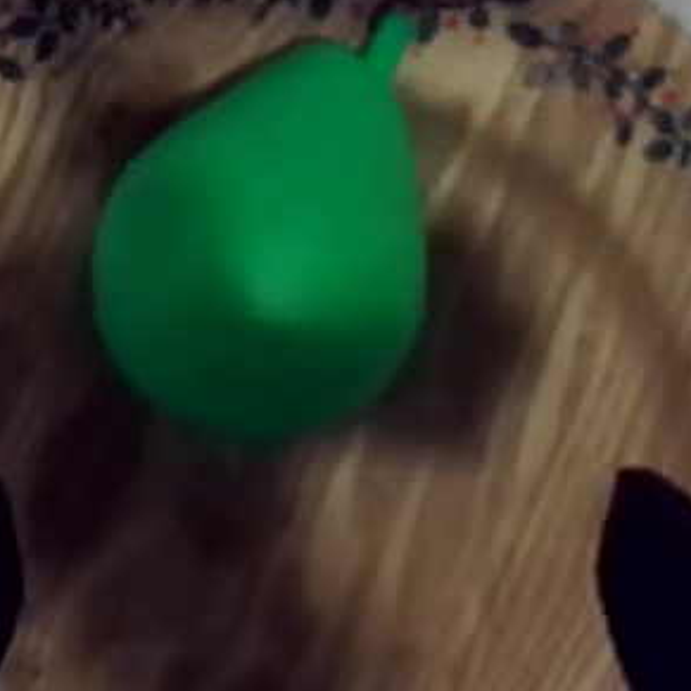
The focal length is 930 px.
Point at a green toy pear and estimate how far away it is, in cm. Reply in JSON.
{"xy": [262, 233], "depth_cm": 16.2}
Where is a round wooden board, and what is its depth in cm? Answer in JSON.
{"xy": [333, 597], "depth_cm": 22.6}
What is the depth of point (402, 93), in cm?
20.4
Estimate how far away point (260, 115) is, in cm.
16.7
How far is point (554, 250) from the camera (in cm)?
21.2
